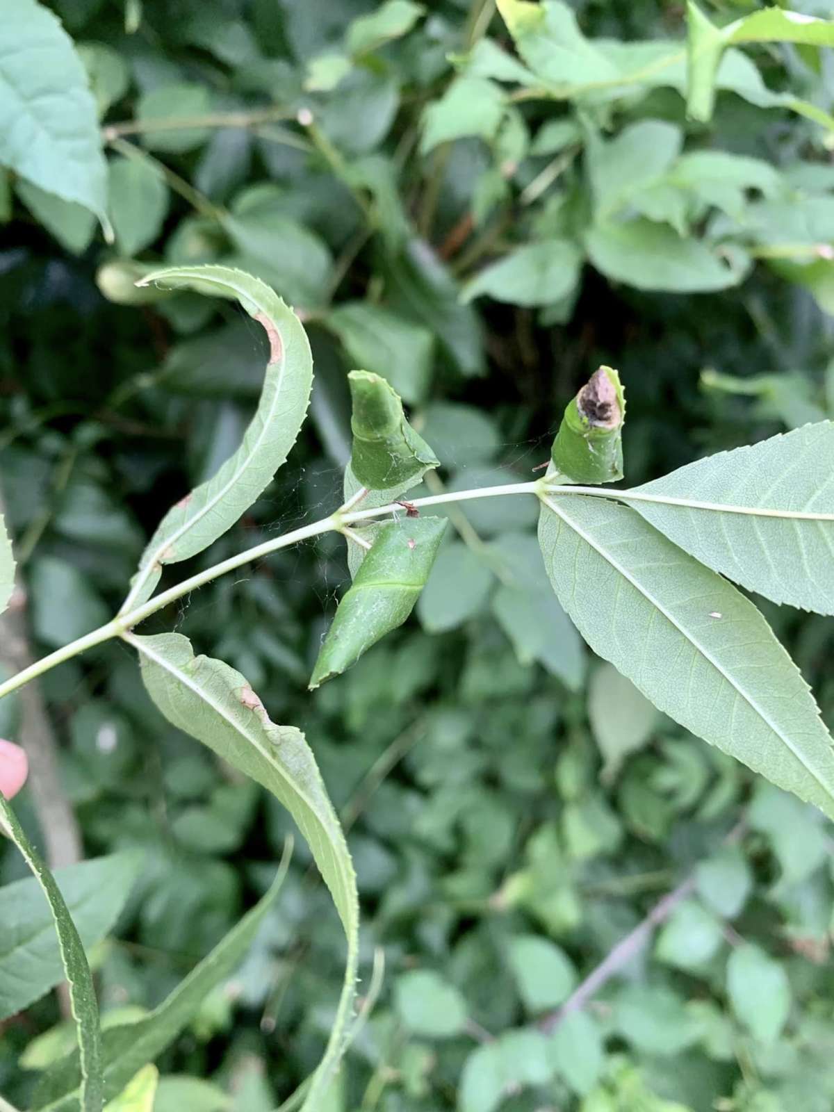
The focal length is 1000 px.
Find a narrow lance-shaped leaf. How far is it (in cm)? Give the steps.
Pixel: (259, 433)
Opposite edges: (139, 603), (272, 292)
Apparent size = √((272 − 139)² + (603 − 292)²) = 338 px
Actual size ≈ 5.3 cm
Depth = focal length × actual size / apparent size = 1000 × 5.3 / 338 = 15.7 cm
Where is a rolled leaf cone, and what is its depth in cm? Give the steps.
Pixel: (381, 591)
Opposite edges: (311, 689), (431, 517)
Apparent size = √((431 − 311)² + (689 − 517)²) = 210 px
Actual size ≈ 3.1 cm
Depth = focal length × actual size / apparent size = 1000 × 3.1 / 210 = 14.8 cm
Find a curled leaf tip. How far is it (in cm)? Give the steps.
Pixel: (593, 431)
Opposite edges: (581, 481), (607, 367)
Apparent size = √((607 − 581)² + (481 − 367)²) = 117 px
Actual size ≈ 1.7 cm
Depth = focal length × actual size / apparent size = 1000 × 1.7 / 117 = 14.5 cm
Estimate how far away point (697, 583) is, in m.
0.148
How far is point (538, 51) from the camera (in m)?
0.236
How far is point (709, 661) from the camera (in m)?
0.146
